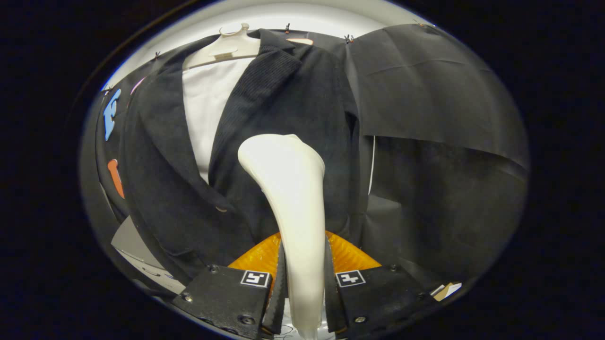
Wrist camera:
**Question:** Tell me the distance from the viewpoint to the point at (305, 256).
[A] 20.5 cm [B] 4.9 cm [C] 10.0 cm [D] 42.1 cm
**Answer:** [C] 10.0 cm

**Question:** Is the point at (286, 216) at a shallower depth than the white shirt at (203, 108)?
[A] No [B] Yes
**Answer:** [B] Yes

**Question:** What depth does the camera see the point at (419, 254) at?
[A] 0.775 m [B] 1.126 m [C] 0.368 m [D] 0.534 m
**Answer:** [D] 0.534 m

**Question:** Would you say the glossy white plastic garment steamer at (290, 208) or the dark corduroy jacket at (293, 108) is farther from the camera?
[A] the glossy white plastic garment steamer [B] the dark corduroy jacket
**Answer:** [B] the dark corduroy jacket

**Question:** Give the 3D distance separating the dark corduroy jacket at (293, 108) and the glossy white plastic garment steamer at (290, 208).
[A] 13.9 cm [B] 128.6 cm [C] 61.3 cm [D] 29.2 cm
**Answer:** [A] 13.9 cm

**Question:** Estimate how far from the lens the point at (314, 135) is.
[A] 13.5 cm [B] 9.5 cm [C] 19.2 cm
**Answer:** [C] 19.2 cm

